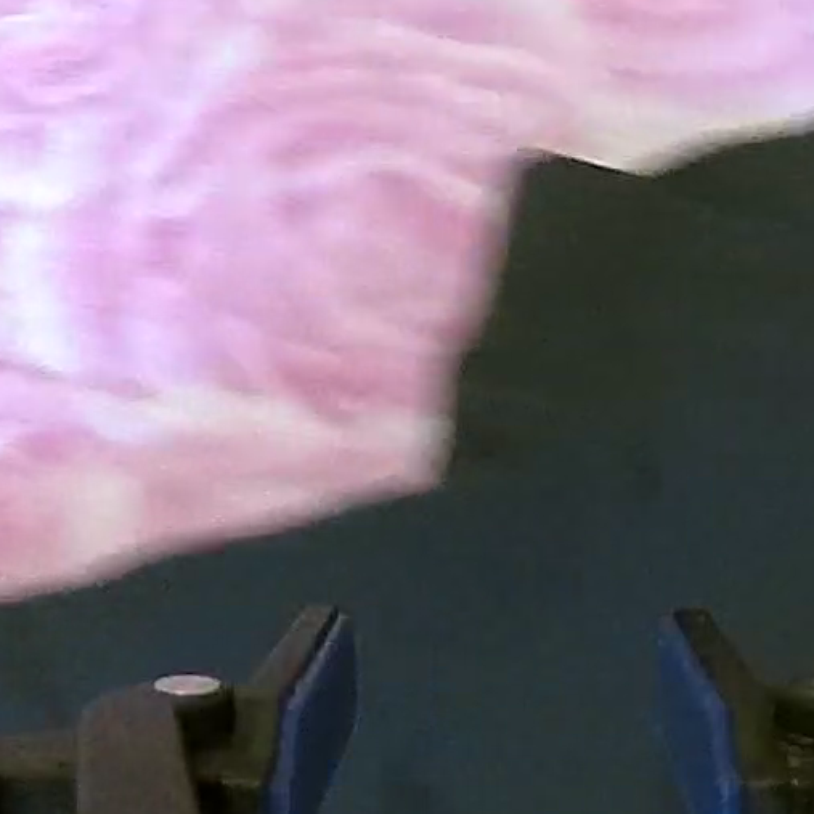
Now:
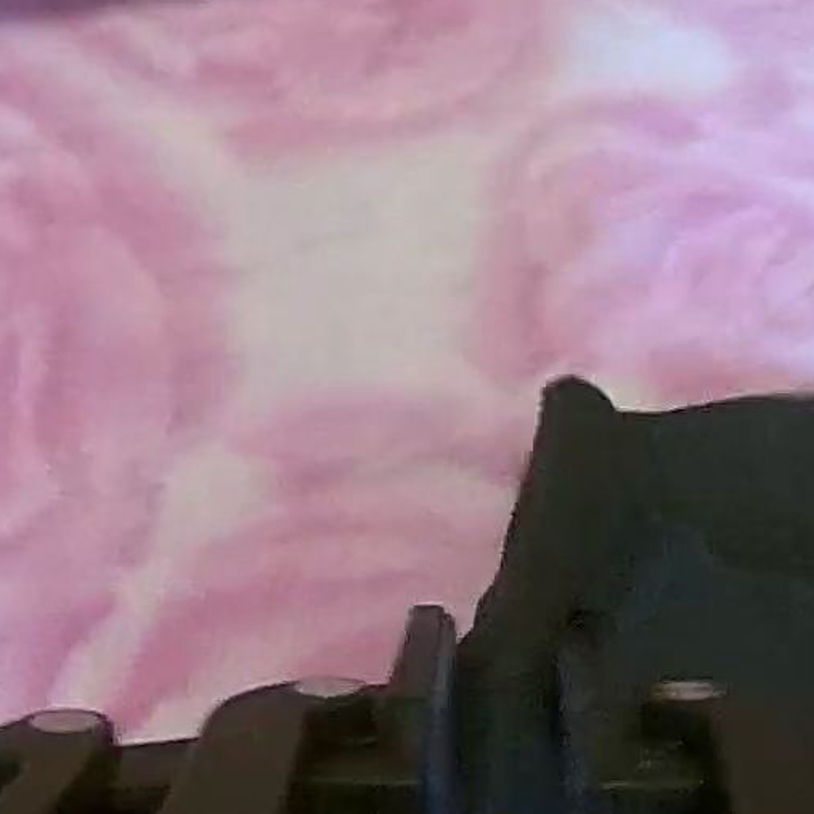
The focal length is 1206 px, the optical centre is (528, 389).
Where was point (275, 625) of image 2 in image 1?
[267, 109]
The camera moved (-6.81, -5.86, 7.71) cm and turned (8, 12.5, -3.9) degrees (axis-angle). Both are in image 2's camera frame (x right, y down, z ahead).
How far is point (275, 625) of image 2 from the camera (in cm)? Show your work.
Same point in image 1: (267, 109)
Lens distortion: too large to triangulate
Depth ≈ 14.6 cm
